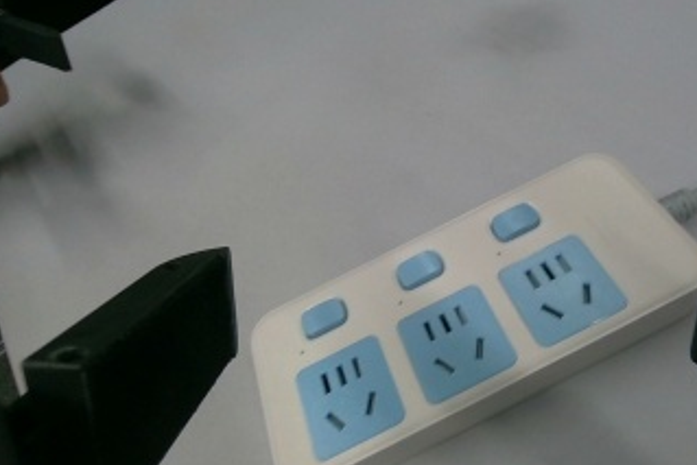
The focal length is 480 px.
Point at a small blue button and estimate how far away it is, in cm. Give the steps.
Pixel: (518, 221)
Opposite edges: (494, 233), (534, 211)
Apparent span = sqrt((534 - 494)^2 + (233 - 211)^2) = 46 px
True span: about 1.8 cm
Depth = focal length * true span / apparent span = 480 * 1.8 / 46 = 18.8 cm
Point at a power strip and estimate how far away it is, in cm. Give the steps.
Pixel: (451, 328)
Opposite edges: (267, 420), (671, 218)
Apparent span = sqrt((671 - 267)^2 + (420 - 218)^2) = 452 px
True span: about 16.4 cm
Depth = focal length * true span / apparent span = 480 * 16.4 / 452 = 17.4 cm
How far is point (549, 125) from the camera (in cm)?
24.7
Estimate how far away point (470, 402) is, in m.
0.155
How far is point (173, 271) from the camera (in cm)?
8.1
